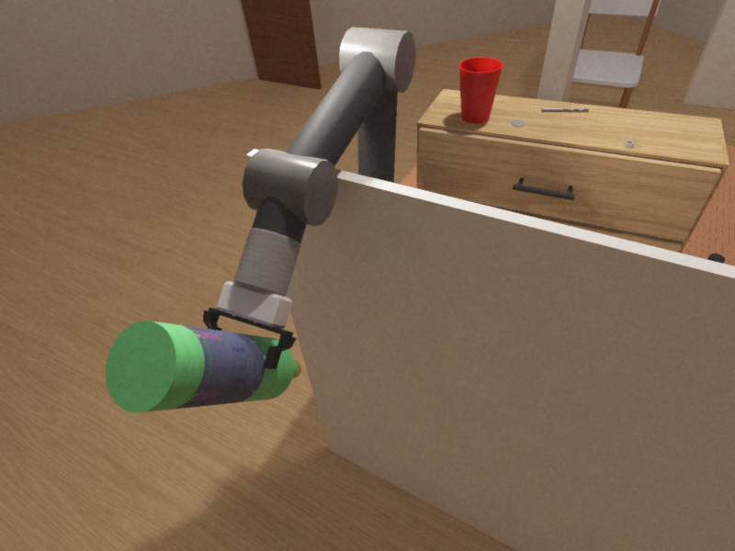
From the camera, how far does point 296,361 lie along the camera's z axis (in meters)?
0.719

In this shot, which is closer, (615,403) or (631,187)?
(615,403)

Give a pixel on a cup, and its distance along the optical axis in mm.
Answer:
(478,87), 808 mm

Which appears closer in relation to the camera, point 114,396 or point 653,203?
point 114,396

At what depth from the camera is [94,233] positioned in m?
2.402

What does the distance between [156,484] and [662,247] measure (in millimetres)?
1512

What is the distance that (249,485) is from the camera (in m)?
1.398

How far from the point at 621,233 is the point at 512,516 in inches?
28.45

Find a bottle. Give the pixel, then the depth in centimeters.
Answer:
(192, 367), 44.8 centimeters

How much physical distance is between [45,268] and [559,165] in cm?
238.9

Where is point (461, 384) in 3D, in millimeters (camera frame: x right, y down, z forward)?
(176, 203, 845)

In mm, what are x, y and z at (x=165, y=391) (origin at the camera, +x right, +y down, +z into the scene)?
(-189, 109, 425)

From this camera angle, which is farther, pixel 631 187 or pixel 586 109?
pixel 586 109

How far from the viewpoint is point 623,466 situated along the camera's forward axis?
2.504 ft

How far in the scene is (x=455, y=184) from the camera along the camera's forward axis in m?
0.924

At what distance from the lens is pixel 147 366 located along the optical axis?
438 millimetres

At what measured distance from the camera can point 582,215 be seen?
0.852 m

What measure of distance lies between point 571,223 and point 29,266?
247.1 cm

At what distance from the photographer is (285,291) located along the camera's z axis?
59.0 cm
